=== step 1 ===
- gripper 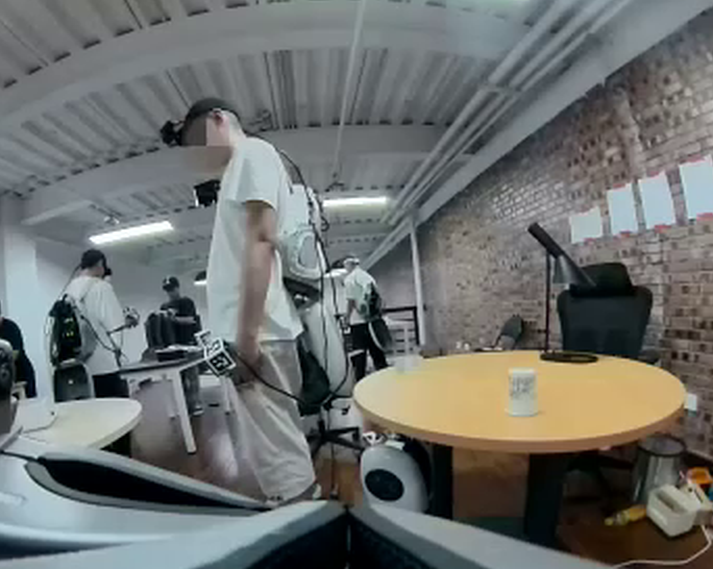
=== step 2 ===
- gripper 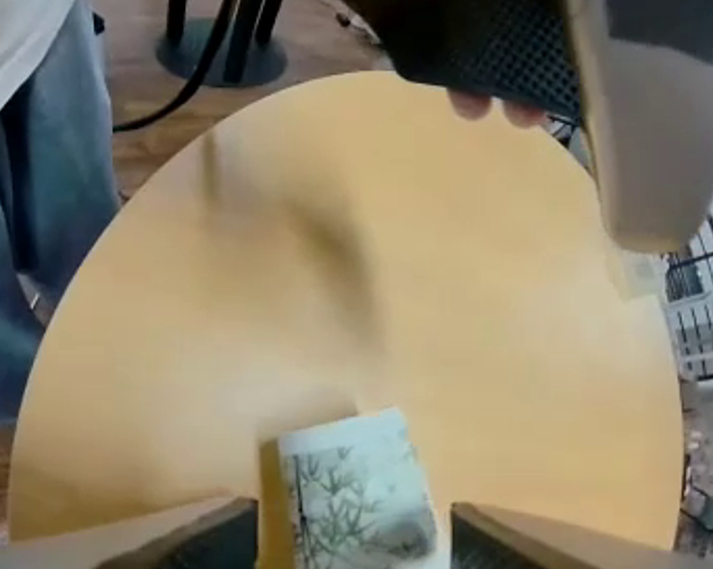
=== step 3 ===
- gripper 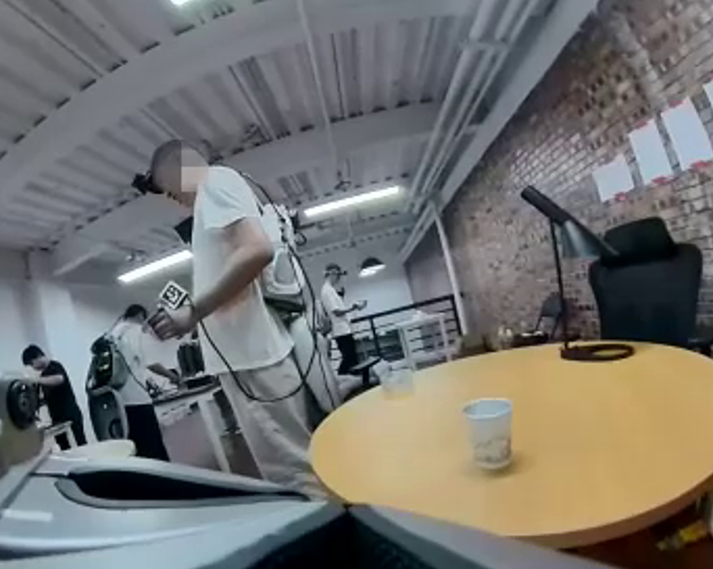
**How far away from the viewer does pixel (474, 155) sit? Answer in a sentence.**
Pixel (474, 155) is at a depth of 3.69 m.

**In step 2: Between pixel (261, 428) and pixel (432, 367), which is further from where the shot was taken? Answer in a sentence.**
Between pixel (261, 428) and pixel (432, 367), the one that lies farther from the camera is pixel (432, 367).

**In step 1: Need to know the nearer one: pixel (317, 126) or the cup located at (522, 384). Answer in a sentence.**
Of pixel (317, 126) and the cup located at (522, 384), the lower depth value goes to the cup located at (522, 384).

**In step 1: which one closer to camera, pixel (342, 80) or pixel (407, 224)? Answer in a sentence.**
Of pixel (342, 80) and pixel (407, 224), the lower depth value goes to pixel (342, 80).

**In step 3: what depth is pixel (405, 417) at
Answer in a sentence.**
Pixel (405, 417) sits 0.72 m from the camera.

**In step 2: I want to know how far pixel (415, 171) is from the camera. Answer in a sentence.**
Pixel (415, 171) lies at roughly 0.25 m from the camera.

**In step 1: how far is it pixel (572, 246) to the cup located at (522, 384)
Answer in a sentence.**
The distance separating pixel (572, 246) and the cup located at (522, 384) is roughly 2.21 m.

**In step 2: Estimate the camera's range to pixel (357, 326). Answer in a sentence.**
The distance between the lens and pixel (357, 326) is 0.18 m.

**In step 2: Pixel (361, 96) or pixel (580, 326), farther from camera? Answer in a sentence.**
When pixel (361, 96) and pixel (580, 326) are compared by camera distance, the farther is pixel (580, 326).

